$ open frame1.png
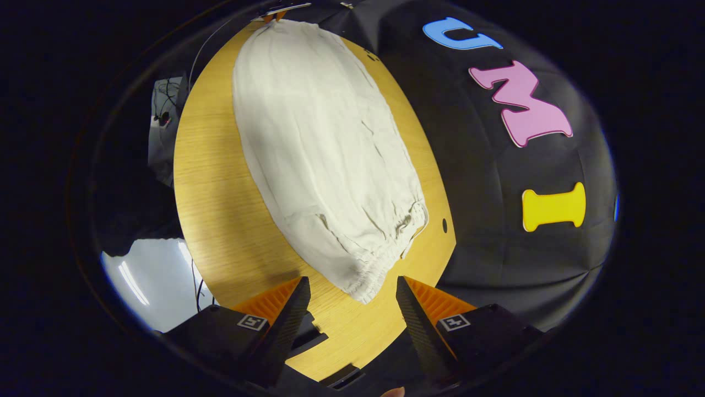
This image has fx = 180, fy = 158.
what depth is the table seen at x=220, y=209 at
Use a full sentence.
From the viewpoint of this photo, the table seen at x=220, y=209 is 0.11 m away.
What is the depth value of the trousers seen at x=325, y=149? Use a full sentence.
In camera coordinates, the trousers seen at x=325, y=149 have a depth of 0.19 m.
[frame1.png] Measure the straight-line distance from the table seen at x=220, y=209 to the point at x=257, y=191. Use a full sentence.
The point at x=257, y=191 lies at a distance from the table seen at x=220, y=209 of about 0.04 m.
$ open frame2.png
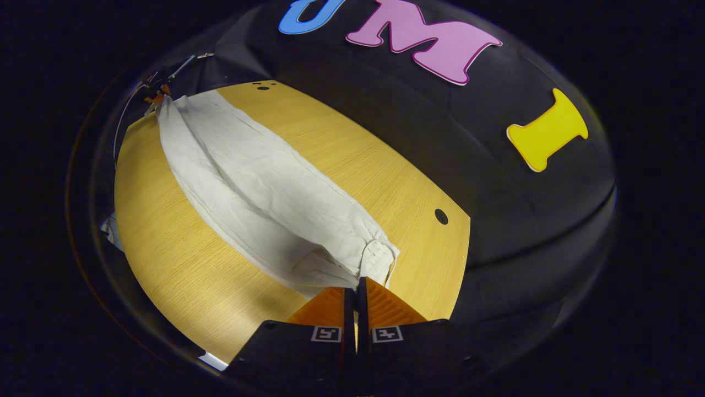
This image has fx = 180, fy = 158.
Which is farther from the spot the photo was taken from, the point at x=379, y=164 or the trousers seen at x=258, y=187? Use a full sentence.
Out of the point at x=379, y=164 and the trousers seen at x=258, y=187, the one further from the camera is the point at x=379, y=164.
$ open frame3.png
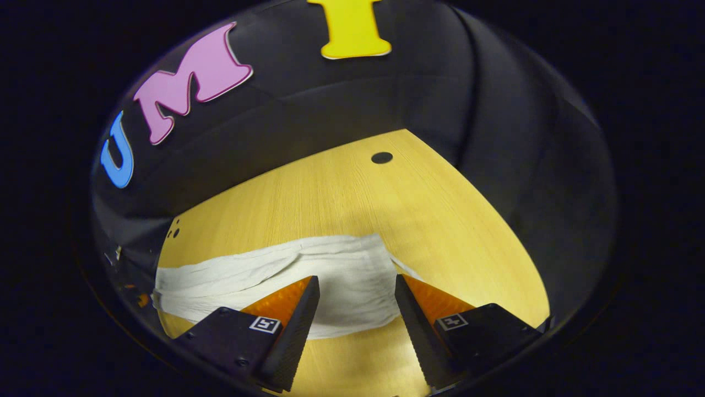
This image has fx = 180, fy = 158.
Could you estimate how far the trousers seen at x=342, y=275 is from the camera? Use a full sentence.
The distance between the lens and the trousers seen at x=342, y=275 is 0.21 m.
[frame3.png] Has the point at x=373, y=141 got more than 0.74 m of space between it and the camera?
No
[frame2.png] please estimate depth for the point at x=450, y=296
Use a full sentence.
The point at x=450, y=296 has a depth from the camera of 0.29 m.
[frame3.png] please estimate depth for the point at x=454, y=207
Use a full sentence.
The distance between the lens and the point at x=454, y=207 is 0.27 m.
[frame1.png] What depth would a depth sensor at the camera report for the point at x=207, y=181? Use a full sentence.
The photo places the point at x=207, y=181 at a depth of 0.10 m.
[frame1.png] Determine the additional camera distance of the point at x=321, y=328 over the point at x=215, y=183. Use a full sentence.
How much farther the point at x=321, y=328 is than the point at x=215, y=183 from the camera: 0.03 m.
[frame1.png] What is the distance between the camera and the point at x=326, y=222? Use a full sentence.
Measured from the camera, the point at x=326, y=222 is 0.17 m away.
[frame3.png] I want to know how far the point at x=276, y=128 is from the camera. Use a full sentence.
Looking through the camera, the point at x=276, y=128 is about 0.37 m away.
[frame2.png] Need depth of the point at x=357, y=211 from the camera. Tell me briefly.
The scene depth at the point at x=357, y=211 is 0.31 m.
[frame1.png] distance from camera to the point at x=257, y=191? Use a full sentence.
By my estimate, the point at x=257, y=191 is 0.13 m from the camera.
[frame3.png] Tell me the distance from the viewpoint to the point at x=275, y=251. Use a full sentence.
The point at x=275, y=251 lies at roughly 0.27 m from the camera.
